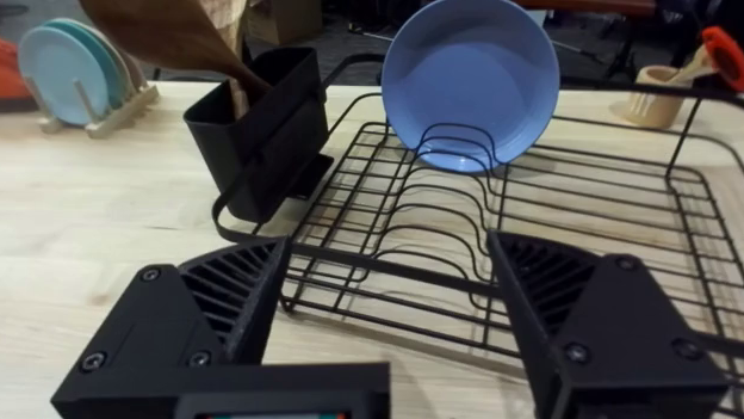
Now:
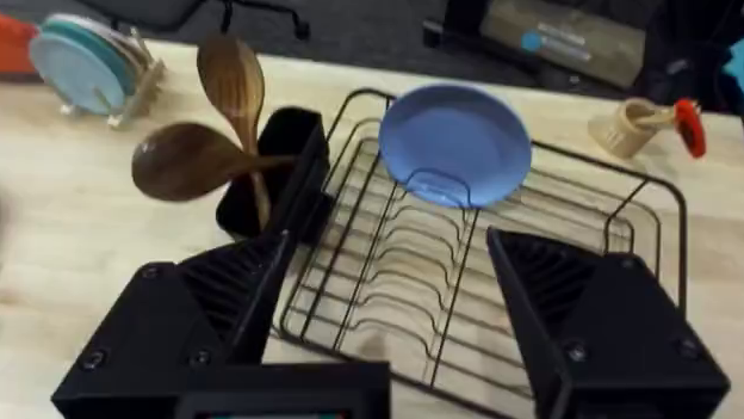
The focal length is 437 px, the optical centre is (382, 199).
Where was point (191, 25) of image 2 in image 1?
hidden
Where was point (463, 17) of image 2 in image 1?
hidden
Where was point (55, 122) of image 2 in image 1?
[30, 136]
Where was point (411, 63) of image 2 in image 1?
hidden
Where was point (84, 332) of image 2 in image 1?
out of view
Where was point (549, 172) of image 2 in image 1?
[579, 145]
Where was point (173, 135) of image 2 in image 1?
out of view
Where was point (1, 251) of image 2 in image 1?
out of view
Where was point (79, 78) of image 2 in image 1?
[64, 77]
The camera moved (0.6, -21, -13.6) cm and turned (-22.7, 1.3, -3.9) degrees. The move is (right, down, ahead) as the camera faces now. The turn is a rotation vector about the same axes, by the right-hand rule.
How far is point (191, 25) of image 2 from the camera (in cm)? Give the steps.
Same point in image 1: hidden, so can't triangulate
Depth ~ 188.7 cm
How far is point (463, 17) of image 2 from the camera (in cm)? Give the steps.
Same point in image 1: hidden, so can't triangulate
Depth ~ 182.4 cm
